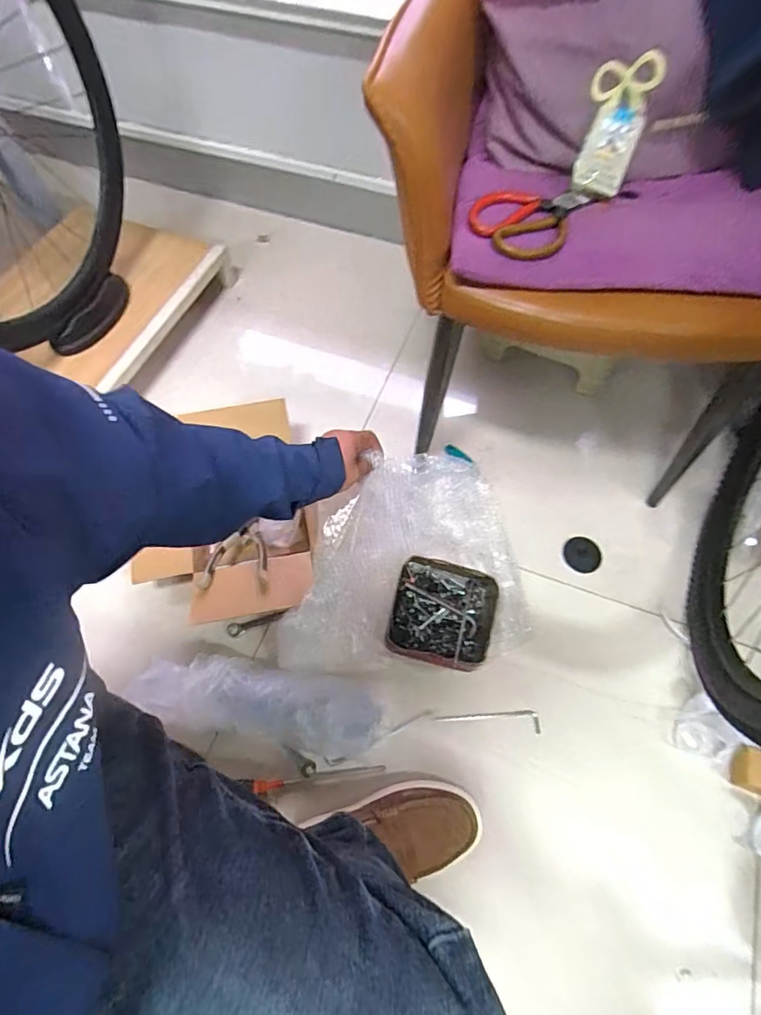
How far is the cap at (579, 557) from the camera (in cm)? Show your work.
Edge pixels: (562, 555), (602, 555)
Physical size across the view ≈ 7.1 cm
Size in pixels = 602 - 562 = 40 px
Focal length ≈ 510 px
Distance from the camera = focal length · physical size / size in pixels = 510 · 7.1 / 40 = 90.5 cm
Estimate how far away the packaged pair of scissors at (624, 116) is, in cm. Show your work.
Edge pixels: (648, 50), (587, 200)
Physical size across the view ≈ 18.4 cm
Size in pixels = √((648 - 587)² + (200 - 50)²) = 162 px
Distance from the camera = focal length · physical size / size in pixels = 510 · 18.4 / 162 = 57.9 cm
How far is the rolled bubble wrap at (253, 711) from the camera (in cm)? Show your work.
Edge pixels: (132, 681), (381, 732)
Physical size across the view ≈ 38.1 cm
Size in pixels = √((381 - 132)² + (732 - 681)²) = 254 px
Distance from the camera = focal length · physical size / size in pixels = 510 · 38.1 / 254 = 76.5 cm
